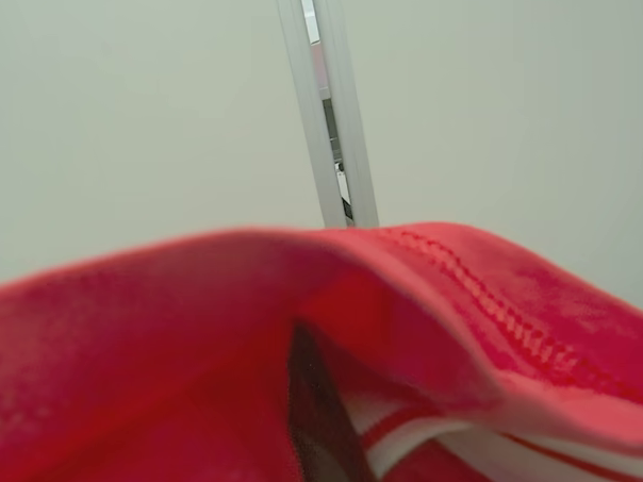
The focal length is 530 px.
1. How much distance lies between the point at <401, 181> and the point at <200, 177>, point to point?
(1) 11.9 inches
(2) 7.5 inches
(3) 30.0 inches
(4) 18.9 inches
(1)
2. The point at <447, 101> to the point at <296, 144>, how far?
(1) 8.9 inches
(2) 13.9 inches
(1)
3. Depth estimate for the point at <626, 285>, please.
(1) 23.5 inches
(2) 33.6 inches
(2)
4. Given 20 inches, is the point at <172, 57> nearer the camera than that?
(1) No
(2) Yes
(1)
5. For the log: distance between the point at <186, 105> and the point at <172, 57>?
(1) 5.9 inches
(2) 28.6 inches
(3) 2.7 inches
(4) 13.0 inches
(3)
